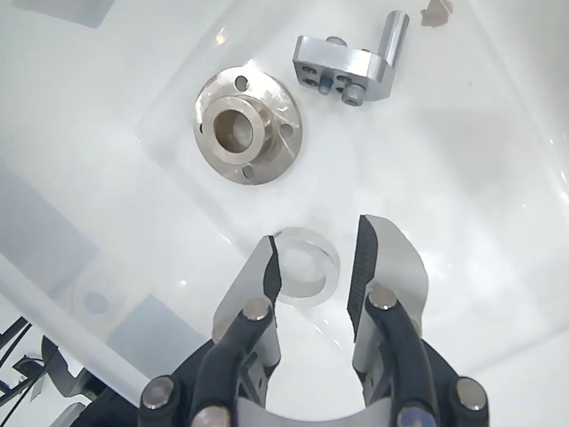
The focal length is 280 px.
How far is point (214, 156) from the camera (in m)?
0.150
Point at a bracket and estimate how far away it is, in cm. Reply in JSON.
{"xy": [342, 70], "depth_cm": 11.0}
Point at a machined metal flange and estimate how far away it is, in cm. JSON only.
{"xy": [248, 132], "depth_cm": 14.0}
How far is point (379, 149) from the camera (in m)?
0.150
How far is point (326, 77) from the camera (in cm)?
11.9
